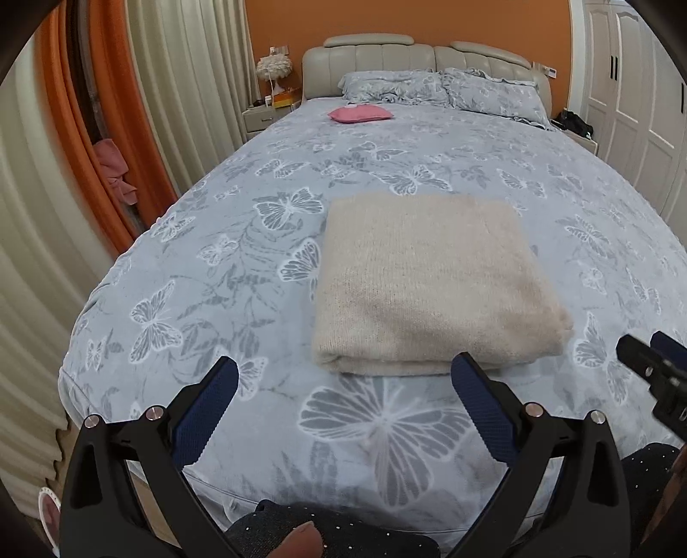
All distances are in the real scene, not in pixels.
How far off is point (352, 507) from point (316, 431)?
0.076 metres

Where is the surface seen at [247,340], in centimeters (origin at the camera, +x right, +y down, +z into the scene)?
(-10.4, 6.6, 27.4)

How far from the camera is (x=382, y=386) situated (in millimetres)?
229

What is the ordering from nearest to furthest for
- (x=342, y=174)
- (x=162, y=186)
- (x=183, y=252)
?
1. (x=183, y=252)
2. (x=342, y=174)
3. (x=162, y=186)

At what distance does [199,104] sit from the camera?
3.683 ft

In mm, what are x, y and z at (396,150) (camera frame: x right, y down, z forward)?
(146, -351, 643)

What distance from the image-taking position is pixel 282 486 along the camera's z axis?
0.544 feet

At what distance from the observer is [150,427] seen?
54mm

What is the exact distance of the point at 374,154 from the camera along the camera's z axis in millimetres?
618

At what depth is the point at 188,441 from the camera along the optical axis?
0.061 meters

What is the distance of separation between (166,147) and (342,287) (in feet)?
4.460

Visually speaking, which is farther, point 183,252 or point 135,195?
point 135,195

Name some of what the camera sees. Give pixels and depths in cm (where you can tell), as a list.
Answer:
- small cushion (360,114): 87.4 cm
- nightstand (262,116): 162.3 cm
- folded sweater (434,283): 21.9 cm
- headboard (412,56)
- wardrobe (636,99)
- bed (215,266): 36.2 cm

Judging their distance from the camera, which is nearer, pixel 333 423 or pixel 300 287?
pixel 333 423

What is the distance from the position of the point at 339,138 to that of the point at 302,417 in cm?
76.6

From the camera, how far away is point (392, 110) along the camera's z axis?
41.15 inches

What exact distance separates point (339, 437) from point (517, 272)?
220mm

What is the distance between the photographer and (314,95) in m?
1.487
